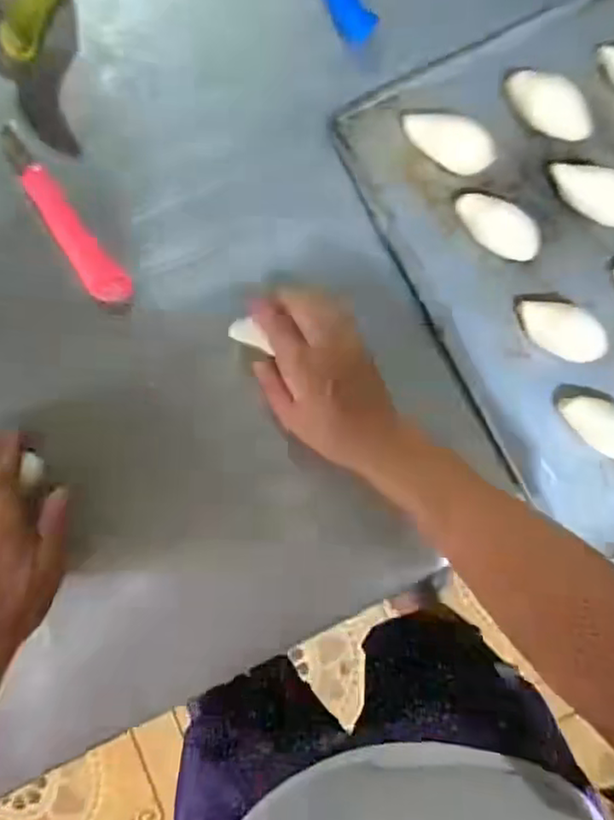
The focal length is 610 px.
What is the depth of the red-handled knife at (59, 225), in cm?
52.9
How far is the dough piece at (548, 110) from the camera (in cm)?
52.5
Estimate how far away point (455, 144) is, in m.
0.517
